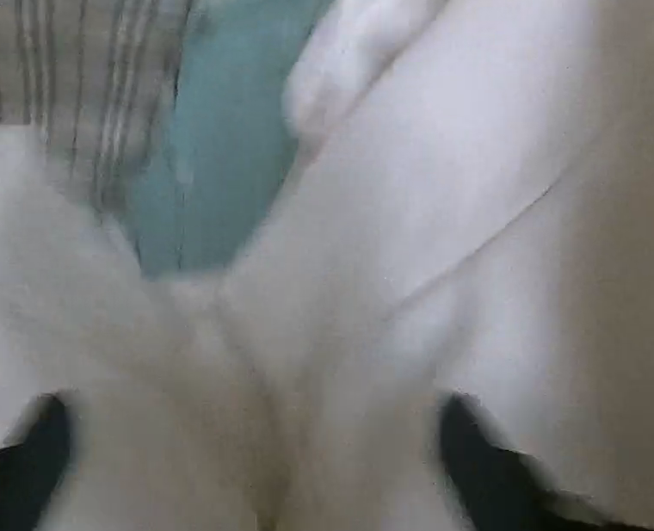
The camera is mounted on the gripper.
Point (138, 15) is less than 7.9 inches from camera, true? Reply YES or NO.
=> NO.
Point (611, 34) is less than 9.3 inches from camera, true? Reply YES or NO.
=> YES.
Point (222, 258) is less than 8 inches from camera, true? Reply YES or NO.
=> NO.
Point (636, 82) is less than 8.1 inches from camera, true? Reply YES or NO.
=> YES.
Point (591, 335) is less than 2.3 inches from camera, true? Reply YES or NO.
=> NO.
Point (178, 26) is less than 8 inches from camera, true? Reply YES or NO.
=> NO.
